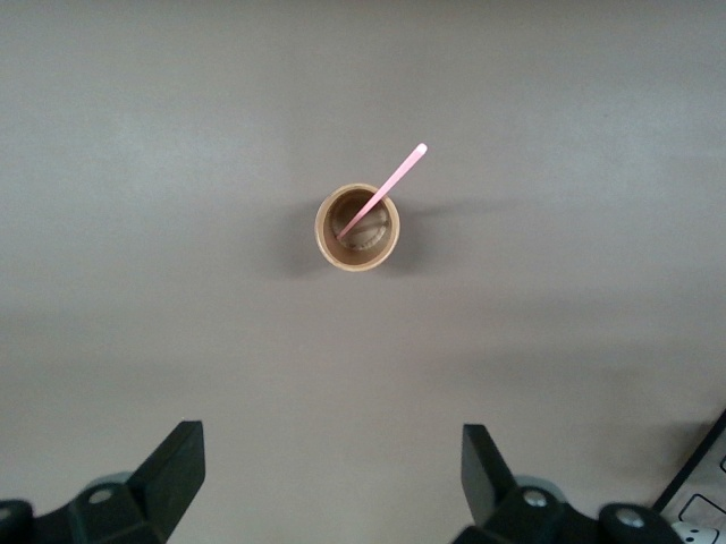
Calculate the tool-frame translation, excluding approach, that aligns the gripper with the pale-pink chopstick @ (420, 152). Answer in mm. right 52, then up 129
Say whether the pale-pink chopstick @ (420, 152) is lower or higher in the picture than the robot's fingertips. higher
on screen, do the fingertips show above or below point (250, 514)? above
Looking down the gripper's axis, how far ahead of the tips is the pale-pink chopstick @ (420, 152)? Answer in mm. 171
